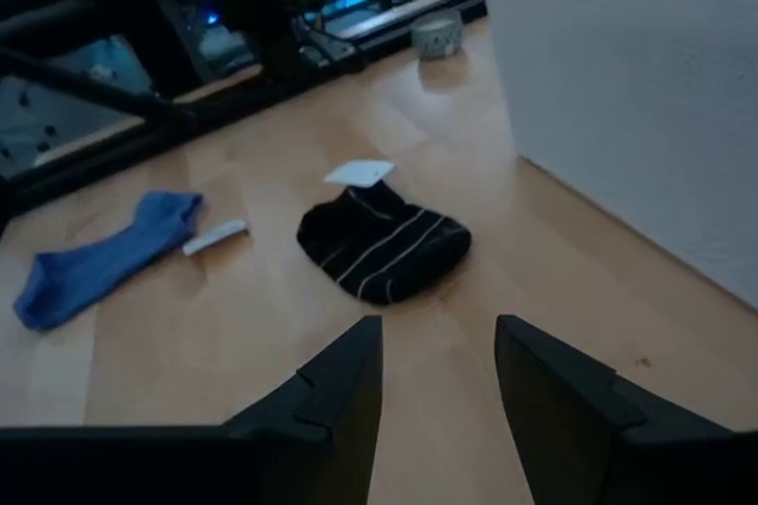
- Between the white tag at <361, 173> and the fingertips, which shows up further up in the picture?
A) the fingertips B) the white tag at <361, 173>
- B
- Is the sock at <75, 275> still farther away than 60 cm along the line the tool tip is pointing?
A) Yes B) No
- B
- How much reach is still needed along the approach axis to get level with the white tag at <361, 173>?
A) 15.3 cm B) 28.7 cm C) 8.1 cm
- B
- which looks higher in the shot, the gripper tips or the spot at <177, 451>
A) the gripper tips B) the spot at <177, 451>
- A
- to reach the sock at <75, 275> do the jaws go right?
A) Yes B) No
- B
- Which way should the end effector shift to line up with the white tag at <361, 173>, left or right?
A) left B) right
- A
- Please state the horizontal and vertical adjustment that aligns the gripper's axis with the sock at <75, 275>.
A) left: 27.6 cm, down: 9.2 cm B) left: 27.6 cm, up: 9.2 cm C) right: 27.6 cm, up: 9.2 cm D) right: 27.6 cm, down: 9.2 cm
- A
